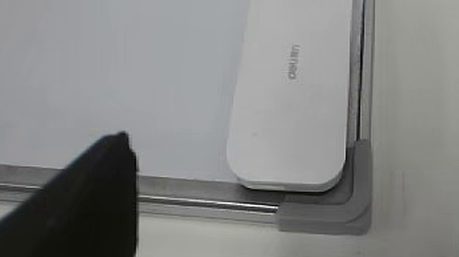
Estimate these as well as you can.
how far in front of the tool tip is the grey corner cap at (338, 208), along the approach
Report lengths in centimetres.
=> 16.0 cm
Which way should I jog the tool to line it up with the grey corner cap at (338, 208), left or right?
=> right
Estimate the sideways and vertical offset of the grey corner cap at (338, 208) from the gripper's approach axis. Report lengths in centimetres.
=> 2.2 cm to the right; 13.7 cm down
